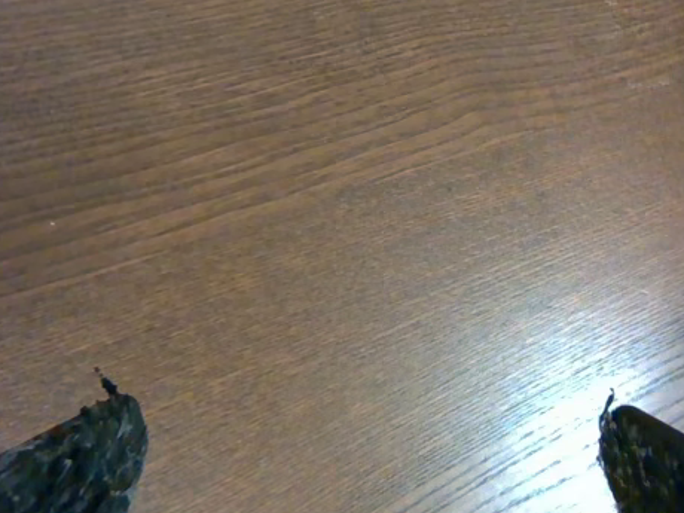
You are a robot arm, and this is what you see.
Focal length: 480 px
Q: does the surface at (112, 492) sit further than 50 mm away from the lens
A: Yes
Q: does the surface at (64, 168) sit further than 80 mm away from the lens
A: Yes
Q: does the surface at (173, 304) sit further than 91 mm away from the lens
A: Yes
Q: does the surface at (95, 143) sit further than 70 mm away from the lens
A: Yes
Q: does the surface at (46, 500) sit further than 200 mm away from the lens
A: No
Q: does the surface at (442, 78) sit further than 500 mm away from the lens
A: No
